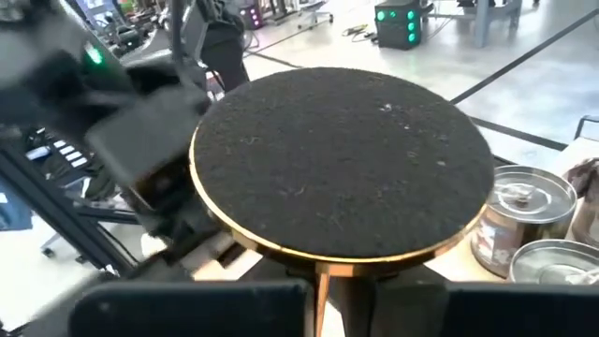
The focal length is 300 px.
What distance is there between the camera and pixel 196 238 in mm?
170

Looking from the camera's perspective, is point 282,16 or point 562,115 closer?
point 562,115

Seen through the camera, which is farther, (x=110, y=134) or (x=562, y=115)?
(x=562, y=115)

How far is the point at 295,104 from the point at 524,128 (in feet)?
8.465

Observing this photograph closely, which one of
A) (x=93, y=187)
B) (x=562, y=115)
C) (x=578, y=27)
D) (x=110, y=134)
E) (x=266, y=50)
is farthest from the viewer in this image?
(x=266, y=50)

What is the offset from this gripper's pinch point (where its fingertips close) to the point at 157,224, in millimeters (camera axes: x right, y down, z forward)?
(-89, 14, 60)

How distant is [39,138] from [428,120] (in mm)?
1999

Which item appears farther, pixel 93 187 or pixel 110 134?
pixel 93 187

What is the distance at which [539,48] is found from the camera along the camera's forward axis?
2894mm

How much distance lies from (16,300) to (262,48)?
421.3cm

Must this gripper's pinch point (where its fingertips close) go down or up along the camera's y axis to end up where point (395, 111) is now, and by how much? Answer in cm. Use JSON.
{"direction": "up", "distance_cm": 3.3}

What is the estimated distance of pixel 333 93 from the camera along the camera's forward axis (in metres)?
0.088

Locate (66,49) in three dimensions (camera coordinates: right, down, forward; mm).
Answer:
(-114, -58, 148)

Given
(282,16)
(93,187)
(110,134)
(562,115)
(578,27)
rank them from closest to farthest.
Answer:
(110,134)
(93,187)
(562,115)
(578,27)
(282,16)

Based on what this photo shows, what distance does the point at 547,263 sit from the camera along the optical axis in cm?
22.5

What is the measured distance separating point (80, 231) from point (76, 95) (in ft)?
1.436

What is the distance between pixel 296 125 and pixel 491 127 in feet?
8.449

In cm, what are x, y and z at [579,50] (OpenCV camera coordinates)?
(254.1, -104.6, 271.6)

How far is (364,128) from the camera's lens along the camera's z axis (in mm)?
77

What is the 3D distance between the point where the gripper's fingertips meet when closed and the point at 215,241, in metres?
0.092

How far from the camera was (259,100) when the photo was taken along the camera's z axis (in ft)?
0.281

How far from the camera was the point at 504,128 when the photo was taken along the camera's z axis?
215.6 centimetres

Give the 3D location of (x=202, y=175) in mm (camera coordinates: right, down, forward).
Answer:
(-21, 2, 67)

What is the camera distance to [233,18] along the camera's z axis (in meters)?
0.485

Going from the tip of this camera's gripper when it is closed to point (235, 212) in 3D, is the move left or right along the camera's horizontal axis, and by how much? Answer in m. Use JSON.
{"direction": "left", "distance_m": 0.023}

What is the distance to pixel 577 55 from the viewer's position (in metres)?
2.656
